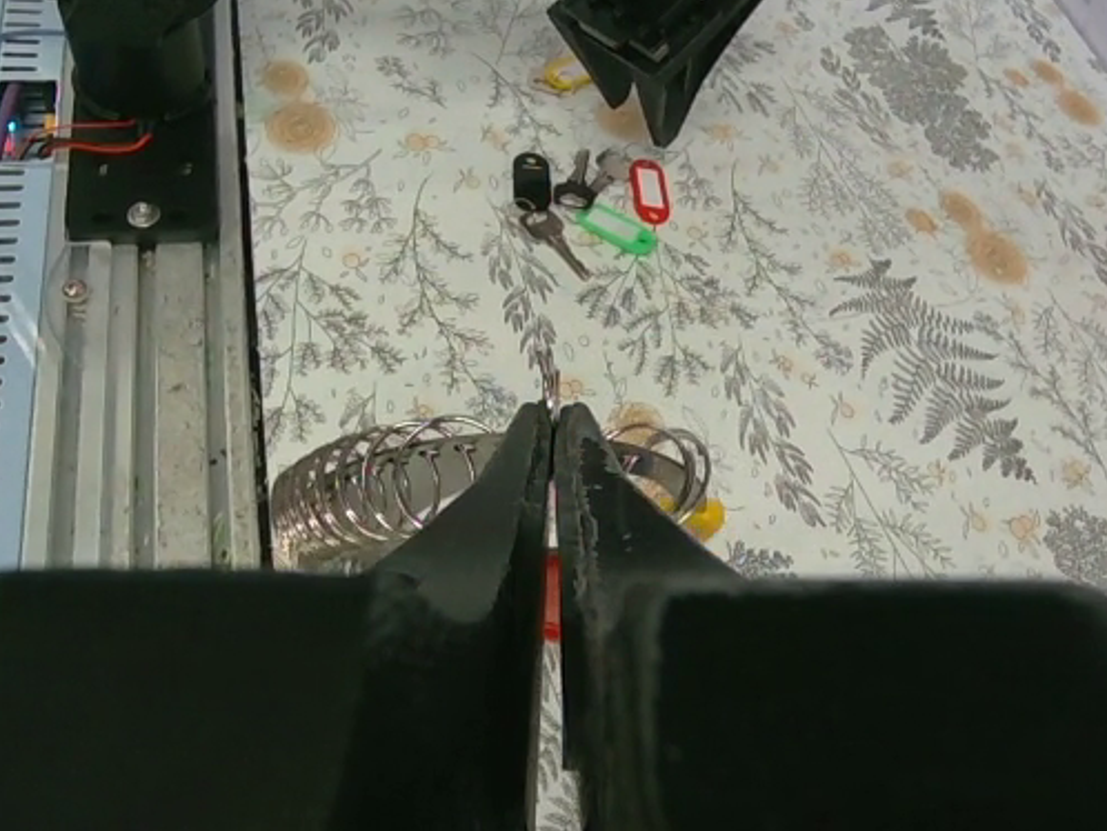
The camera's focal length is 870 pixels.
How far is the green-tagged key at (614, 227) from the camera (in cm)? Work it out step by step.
Physical size ~ 4.6 cm
Edge pixels: (583, 211), (654, 247)
Size in pixels = sqrt((654 - 583)**2 + (247 - 211)**2) = 80 px
Depth = focal length * physical size / size in pixels = 870 * 4.6 / 80 = 50.0 cm
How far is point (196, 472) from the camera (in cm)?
37.6
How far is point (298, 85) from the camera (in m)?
0.511
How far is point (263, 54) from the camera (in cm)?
51.7
